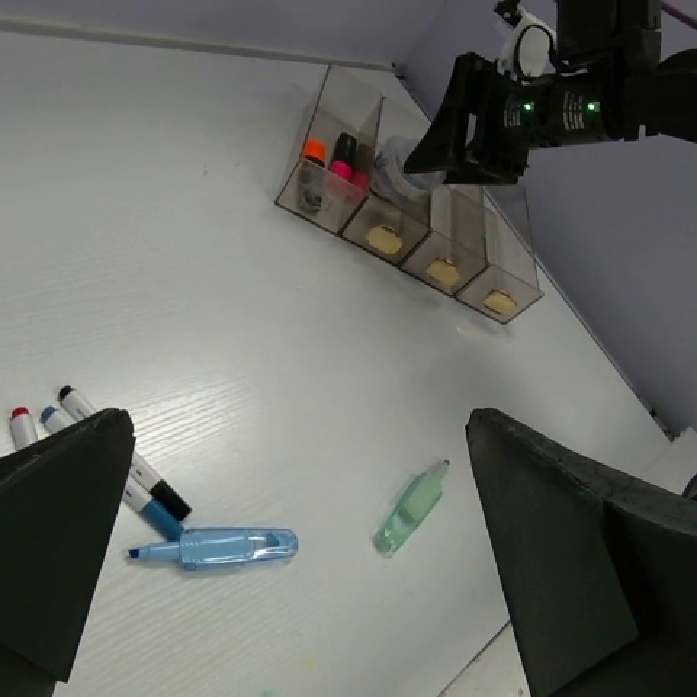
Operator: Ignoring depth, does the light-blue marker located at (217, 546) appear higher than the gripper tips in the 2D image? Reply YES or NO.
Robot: NO.
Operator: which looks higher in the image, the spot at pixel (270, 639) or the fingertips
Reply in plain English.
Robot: In the image, the fingertips appear higher than the spot at pixel (270, 639).
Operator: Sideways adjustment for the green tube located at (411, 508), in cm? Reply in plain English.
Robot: The TCP must translate sideways to align with the green tube located at (411, 508), by 8.3 centimeters right.
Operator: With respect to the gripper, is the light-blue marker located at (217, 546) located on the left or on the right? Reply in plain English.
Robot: To line up with the light-blue marker located at (217, 546), the gripper must shift left.
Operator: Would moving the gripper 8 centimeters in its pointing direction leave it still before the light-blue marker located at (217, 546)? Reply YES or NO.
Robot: NO
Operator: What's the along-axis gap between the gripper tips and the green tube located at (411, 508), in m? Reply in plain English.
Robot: The remaining forward travel before the fingers are even with the green tube located at (411, 508) is 0.120 meters.
